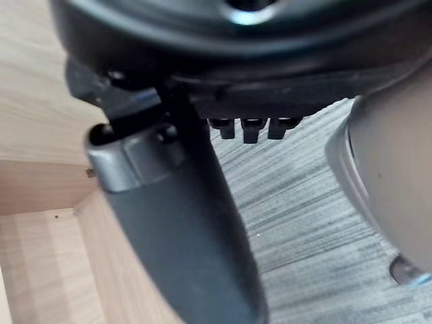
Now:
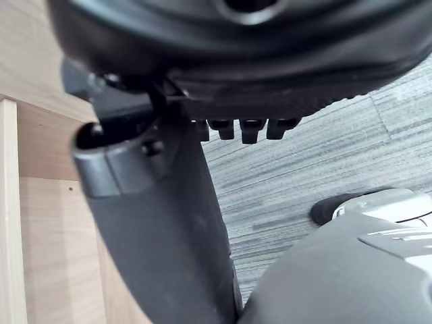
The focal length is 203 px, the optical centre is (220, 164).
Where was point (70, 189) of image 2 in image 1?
[56, 217]
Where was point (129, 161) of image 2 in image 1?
moved
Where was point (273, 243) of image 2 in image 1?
hidden
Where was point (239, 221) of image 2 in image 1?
hidden
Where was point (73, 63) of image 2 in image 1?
on the gripper
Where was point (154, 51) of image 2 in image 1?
on the gripper
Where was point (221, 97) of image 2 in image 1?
on the gripper
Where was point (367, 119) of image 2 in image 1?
hidden
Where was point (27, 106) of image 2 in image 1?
out of view
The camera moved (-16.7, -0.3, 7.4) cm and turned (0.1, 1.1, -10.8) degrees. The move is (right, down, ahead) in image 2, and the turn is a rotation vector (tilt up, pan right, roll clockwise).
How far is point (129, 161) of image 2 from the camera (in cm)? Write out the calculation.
Match in image 1: it moved, so can't triangulate
Depth by eye ≈ 4.7 cm
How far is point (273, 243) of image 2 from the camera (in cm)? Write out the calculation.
Match in image 1: hidden, so can't triangulate
Depth by eye ≈ 57.6 cm
